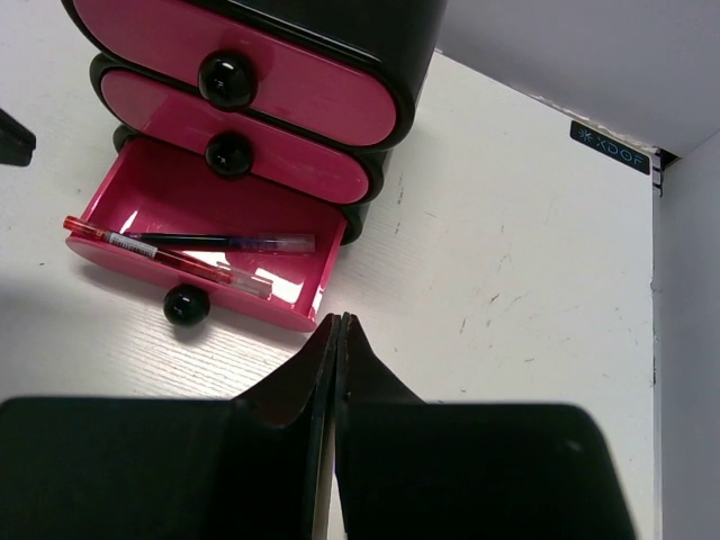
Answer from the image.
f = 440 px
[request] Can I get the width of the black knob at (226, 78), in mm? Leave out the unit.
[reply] 29
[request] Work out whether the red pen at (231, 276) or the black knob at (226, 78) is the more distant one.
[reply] red pen
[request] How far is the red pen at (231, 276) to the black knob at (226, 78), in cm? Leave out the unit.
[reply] 14.5
